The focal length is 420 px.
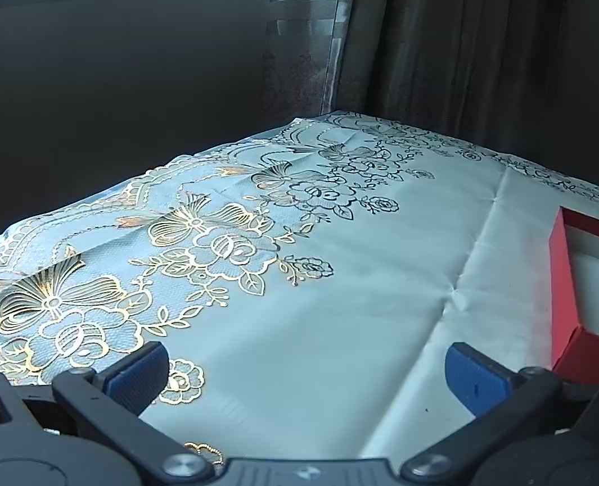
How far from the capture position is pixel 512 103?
3.427 ft

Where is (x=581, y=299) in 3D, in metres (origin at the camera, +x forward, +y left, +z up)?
(0.252, -0.204, -0.041)

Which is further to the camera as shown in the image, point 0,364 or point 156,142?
point 156,142

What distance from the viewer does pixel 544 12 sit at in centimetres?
96.9

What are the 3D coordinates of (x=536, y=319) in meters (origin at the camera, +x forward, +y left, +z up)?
(0.231, -0.149, -0.049)

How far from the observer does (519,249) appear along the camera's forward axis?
0.312 m

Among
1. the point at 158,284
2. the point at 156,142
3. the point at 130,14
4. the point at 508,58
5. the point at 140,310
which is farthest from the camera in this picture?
the point at 508,58

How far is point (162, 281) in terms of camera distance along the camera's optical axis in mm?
233

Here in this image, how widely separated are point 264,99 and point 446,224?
0.526 meters

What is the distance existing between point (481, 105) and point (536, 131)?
0.410 metres

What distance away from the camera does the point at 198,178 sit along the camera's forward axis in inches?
14.47

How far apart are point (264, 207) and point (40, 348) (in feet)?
0.661

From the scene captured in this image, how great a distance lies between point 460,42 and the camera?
778 millimetres

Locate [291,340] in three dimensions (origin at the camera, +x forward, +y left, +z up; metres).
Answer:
(0.205, 0.004, -0.048)

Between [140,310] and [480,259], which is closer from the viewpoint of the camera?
[140,310]

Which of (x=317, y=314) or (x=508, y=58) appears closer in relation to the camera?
(x=317, y=314)

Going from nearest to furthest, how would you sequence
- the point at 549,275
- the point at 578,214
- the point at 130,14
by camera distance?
the point at 549,275 → the point at 578,214 → the point at 130,14

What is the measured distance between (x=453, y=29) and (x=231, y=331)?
803 mm

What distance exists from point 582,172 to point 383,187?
104.9 cm

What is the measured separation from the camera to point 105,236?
0.268 metres

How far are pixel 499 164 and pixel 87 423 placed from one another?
54.9cm

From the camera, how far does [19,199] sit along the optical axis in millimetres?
636

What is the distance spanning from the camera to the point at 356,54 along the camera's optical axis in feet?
2.183
